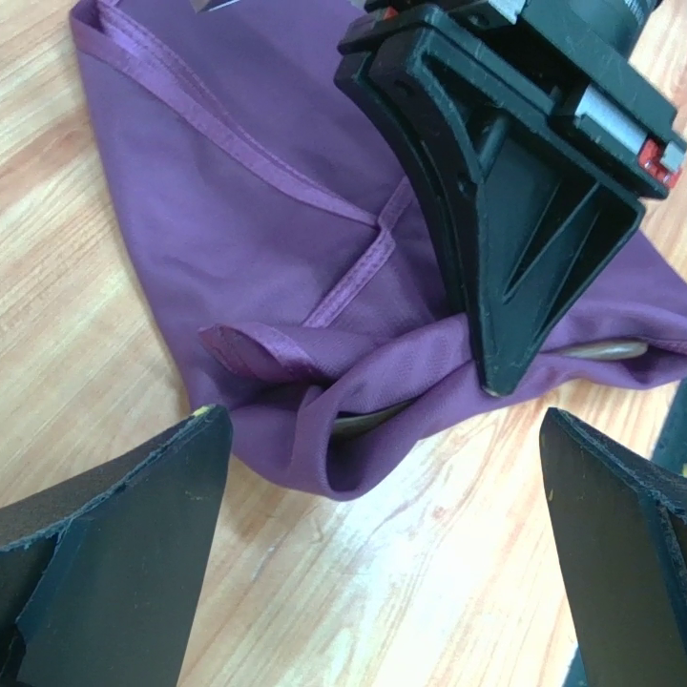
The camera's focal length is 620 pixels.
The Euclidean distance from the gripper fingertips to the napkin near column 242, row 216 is five inches.
